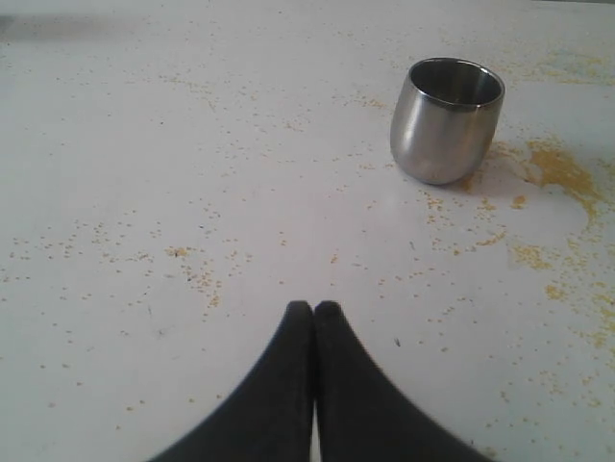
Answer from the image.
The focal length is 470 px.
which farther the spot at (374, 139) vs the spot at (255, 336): The spot at (374, 139).
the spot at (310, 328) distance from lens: 99 millimeters.
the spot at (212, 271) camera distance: 286 millimeters.
